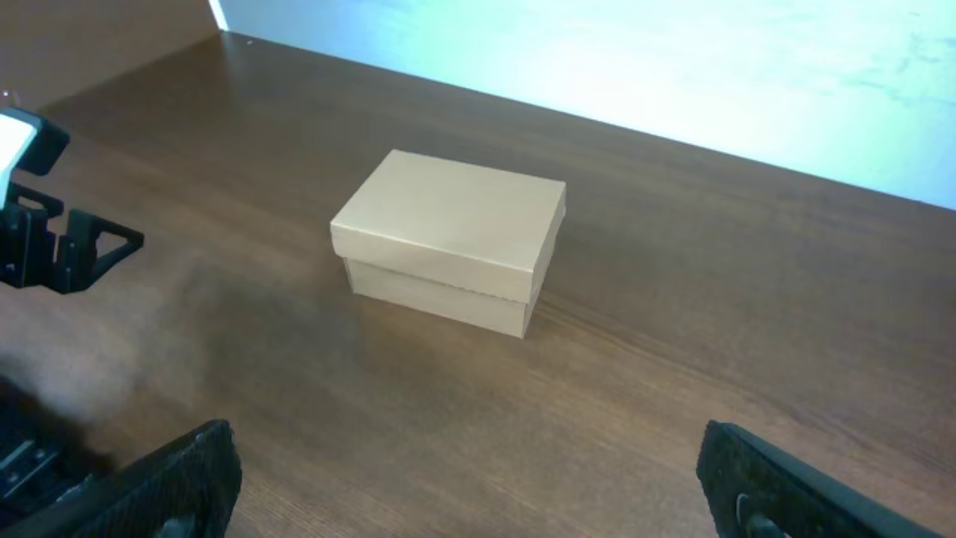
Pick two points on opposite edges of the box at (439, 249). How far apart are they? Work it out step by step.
Physical span ≈ 15.9 cm
Endpoints: (423, 309), (463, 163)
Span in the image = √((463 − 423)² + (309 − 163)²) = 151 px
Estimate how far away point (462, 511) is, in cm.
37.4
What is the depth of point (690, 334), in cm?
49.1
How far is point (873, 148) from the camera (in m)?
0.63
